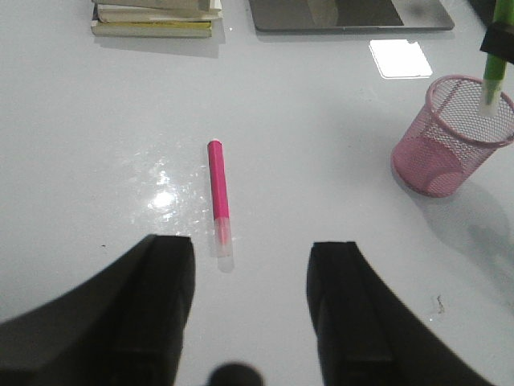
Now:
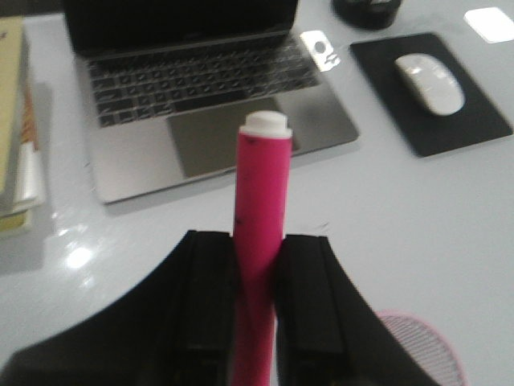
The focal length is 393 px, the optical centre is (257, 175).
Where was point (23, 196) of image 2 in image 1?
[213, 6]
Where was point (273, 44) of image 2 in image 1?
out of view
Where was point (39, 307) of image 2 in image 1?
[215, 76]
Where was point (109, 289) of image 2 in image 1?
[258, 78]
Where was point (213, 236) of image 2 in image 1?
on the gripper
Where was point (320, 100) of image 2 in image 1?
[425, 1]
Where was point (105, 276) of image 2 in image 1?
[256, 70]
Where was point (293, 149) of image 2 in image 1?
[399, 24]
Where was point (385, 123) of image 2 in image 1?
[478, 27]
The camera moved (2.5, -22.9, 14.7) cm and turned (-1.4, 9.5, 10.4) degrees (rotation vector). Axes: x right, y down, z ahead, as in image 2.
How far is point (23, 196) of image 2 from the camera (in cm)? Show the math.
Match in image 1: (213, 6)
Lens distortion: small
Corrected for the turn = (213, 6) rotated by (1.4, -9.5, -10.4) degrees = (112, 5)
Shift in y = 5 - 196 = -191 px
Pixels from centre = 5 - 175 = -170 px
Depth = (focal length × move down - pixels from centre × move ahead) / shift = (393 × (-22.9) - (-170) × 14.7) / (-191) = (-8999.7 - (-2499)) / (-191) = -6500.7 / (-191) = 34.0 cm
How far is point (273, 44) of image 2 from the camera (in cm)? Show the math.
Match in image 1: out of view, so can't triangulate
Estimated depth ≈ 55.2 cm
